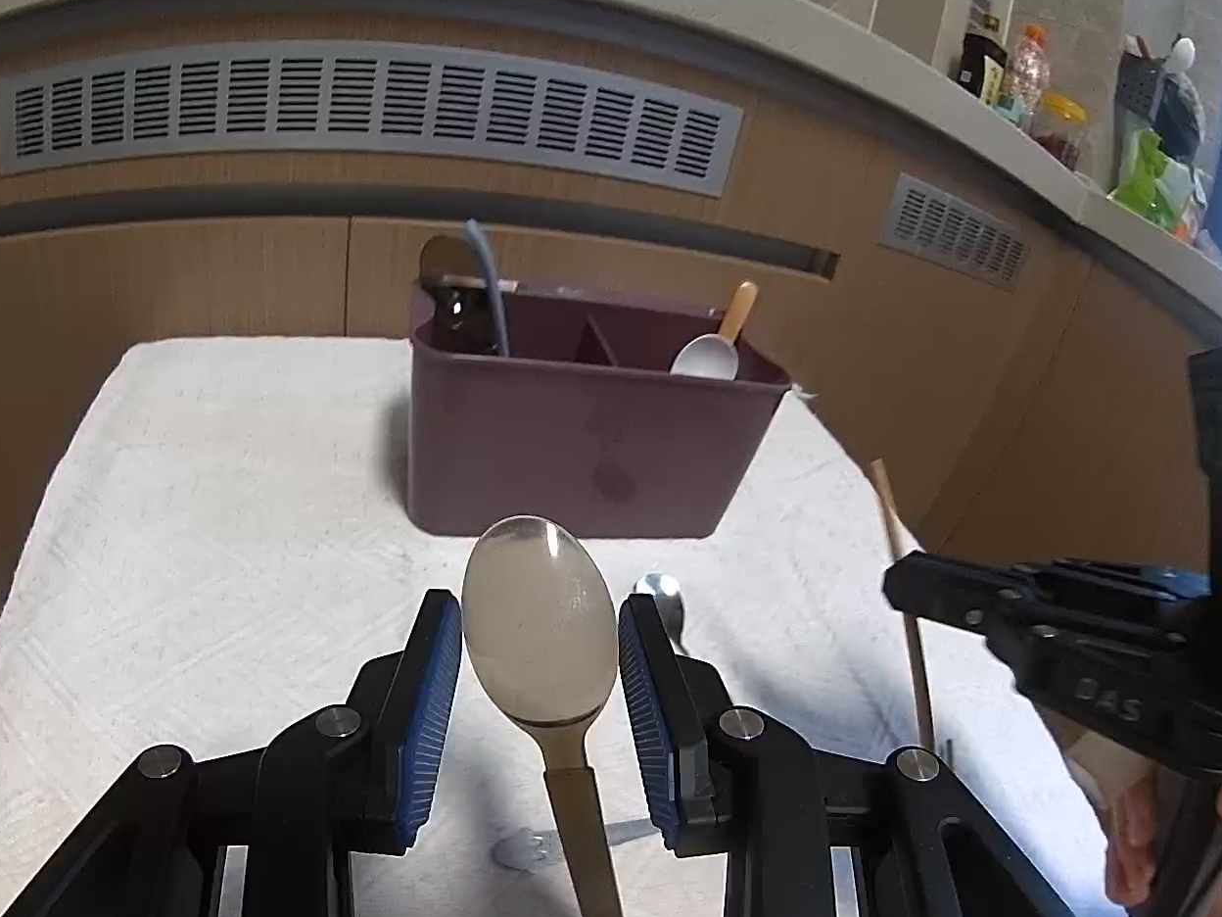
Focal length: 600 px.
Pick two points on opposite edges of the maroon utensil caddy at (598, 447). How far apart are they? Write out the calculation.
True size ≈ 13.2 cm
Edges: (597, 537), (601, 294)
Size in pixels = √((601 − 597)² + (537 − 294)²) = 243 px
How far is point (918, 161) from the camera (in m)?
0.459
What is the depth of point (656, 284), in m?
0.496
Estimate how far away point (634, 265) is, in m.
0.482
